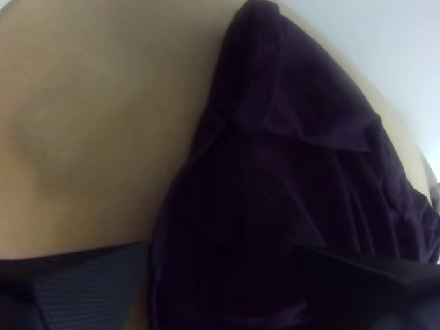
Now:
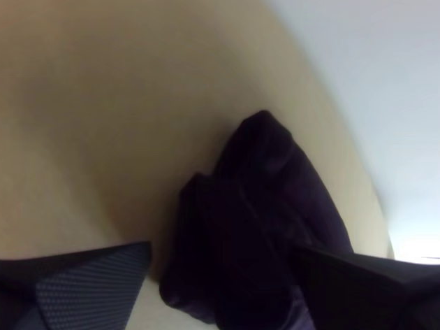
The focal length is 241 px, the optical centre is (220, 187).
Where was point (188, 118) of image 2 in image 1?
[193, 17]
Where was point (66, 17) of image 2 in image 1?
out of view
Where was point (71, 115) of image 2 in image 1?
[118, 17]
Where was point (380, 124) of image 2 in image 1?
[359, 38]
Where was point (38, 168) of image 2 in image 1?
[100, 38]
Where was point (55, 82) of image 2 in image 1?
[104, 5]
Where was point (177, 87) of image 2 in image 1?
[180, 5]
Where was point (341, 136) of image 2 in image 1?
[322, 42]
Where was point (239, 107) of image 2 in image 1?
[225, 14]
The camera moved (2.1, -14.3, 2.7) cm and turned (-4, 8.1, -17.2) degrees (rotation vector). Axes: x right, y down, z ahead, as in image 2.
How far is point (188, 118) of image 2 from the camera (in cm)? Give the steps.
In image 1: (193, 17)
Lens distortion: too large to triangulate
Depth ≈ 15.7 cm
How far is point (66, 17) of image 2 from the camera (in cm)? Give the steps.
In image 1: out of view, so can't triangulate
Depth ≈ 9.6 cm
